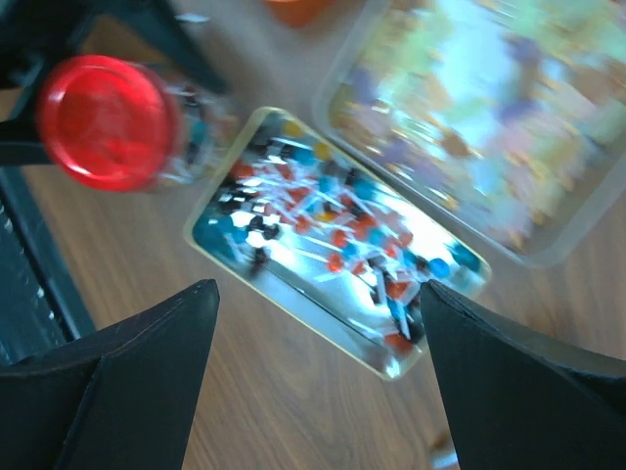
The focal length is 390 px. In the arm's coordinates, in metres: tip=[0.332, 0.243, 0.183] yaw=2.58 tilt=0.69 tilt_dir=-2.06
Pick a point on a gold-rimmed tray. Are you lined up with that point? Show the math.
Gold-rimmed tray: at (333, 235)
Going straight down, the gripper lands at: (332, 225)
Offset right in the picture ≈ 0.001 m
Offset up in the picture ≈ -0.008 m
Picture right, in the arm's axes = (cos(yaw), sin(yaw)) = (cos(2.58), sin(2.58)) = (-0.846, 0.533)
Picture up, in the arm's axes = (-sin(yaw), cos(yaw)) = (-0.533, -0.846)
Move = offset right × picture right + offset up × picture up = 0.001 × (-0.846, 0.533) + (-0.008) × (-0.533, -0.846) = (0.003, 0.007) m
Target = tip + move = (0.332, 0.243) + (0.003, 0.007) = (0.335, 0.250) m
Distance to move = √(0.003² + 0.007²) = 0.008 m
Lined up (within 0.02 m)? 0.008 < 0.02, so yes
